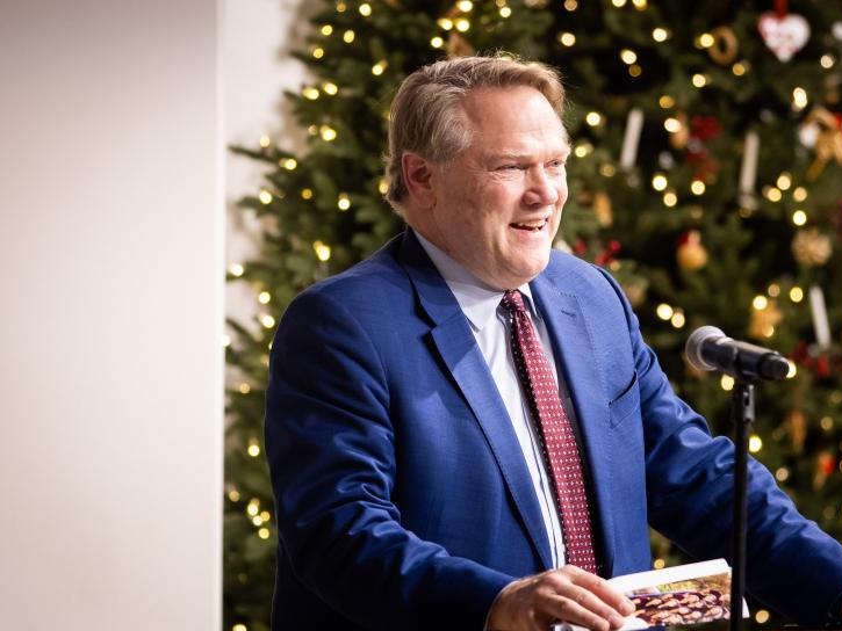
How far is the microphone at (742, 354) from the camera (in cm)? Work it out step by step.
Opposite edges: (685, 344), (792, 366)
Actual span parallel to the image plane ≈ 10.4 cm
Apparent span = √((792 − 685)² + (366 − 344)²) = 109 px
Focal length ≈ 4340 px
Distance = focal length × actual span ÷ apparent span = 4340 × 10.4 ÷ 109 = 414.1 cm
